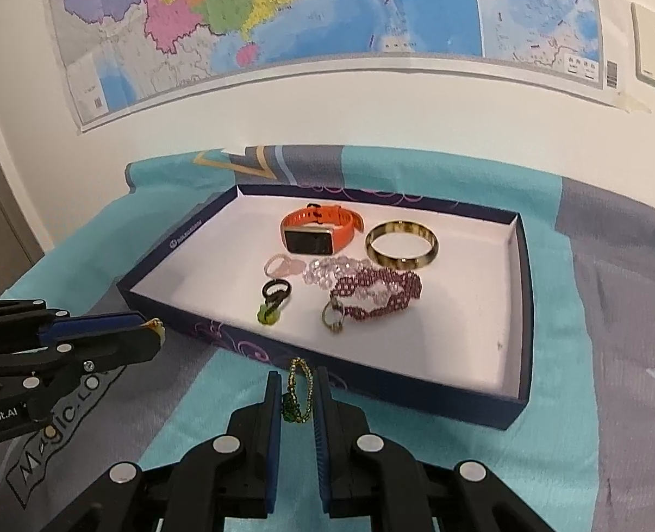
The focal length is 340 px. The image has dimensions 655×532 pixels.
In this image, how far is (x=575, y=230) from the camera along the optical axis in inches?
11.45

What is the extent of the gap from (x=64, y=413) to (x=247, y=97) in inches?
16.30

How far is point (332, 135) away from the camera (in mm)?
387

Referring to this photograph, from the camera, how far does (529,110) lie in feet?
0.893

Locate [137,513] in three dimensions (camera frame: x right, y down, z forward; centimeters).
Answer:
(-4.1, 5.4, 4.9)

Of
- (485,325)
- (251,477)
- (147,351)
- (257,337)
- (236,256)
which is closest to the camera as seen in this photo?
(251,477)

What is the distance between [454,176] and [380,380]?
25.9 cm

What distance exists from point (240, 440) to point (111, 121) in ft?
2.249

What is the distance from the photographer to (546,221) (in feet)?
1.001

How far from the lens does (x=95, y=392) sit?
0.186m

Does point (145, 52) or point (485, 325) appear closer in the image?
point (485, 325)

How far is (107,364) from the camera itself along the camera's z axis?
0.388 ft

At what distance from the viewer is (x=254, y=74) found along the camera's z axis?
37.2 cm

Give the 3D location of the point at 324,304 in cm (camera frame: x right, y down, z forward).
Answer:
(-0.2, 2.7, 23.6)

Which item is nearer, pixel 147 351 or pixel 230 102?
pixel 147 351

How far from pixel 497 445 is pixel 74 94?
0.876 m

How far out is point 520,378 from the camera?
0.147 m

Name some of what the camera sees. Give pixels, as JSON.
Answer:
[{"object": "green beaded ring", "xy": [301, 390]}]
